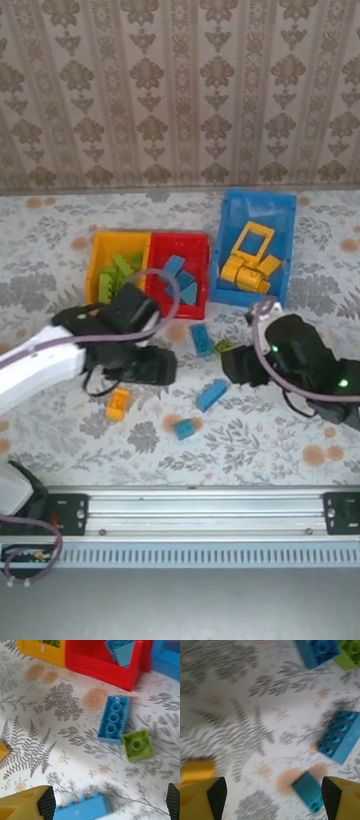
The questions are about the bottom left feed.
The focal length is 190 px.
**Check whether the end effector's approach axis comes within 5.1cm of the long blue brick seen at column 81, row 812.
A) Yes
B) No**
B) No

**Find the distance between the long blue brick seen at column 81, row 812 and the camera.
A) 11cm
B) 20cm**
B) 20cm

